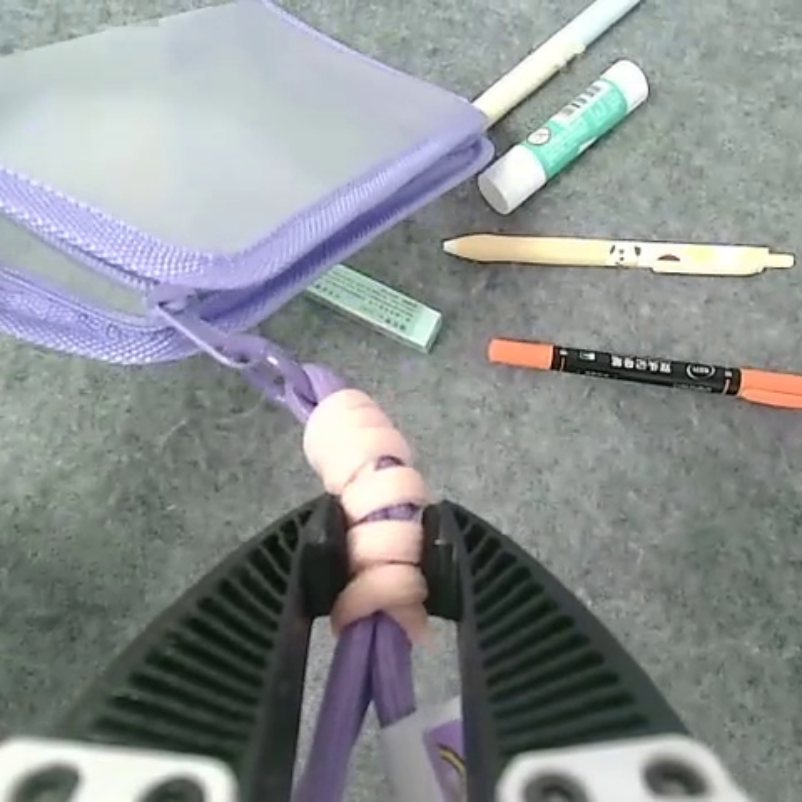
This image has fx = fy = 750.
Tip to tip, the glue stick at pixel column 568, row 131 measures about 3.6 inches.
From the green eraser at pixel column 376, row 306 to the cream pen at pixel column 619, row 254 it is 4.2 inches.
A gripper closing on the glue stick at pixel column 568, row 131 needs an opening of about 0.8 inches.
